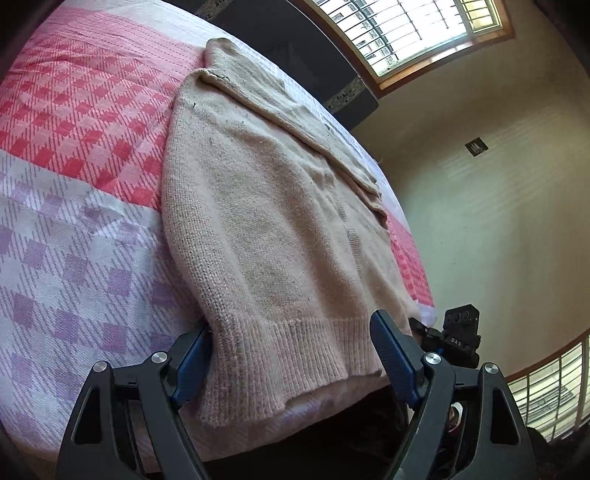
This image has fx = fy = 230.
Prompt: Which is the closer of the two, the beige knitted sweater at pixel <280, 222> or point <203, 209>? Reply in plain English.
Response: That would be point <203, 209>.

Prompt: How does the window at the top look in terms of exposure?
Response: Bright and overexposed

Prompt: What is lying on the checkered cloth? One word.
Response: Sweater

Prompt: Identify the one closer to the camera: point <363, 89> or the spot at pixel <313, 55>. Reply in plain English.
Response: Closer: the spot at pixel <313, 55>

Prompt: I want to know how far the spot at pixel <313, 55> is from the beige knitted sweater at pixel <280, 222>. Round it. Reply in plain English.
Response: The distance is about 1.32 metres.

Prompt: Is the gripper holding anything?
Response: No, its jaws are open and do not appear to be gripping anything.

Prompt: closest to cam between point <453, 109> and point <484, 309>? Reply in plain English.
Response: Point <484, 309> is closest.

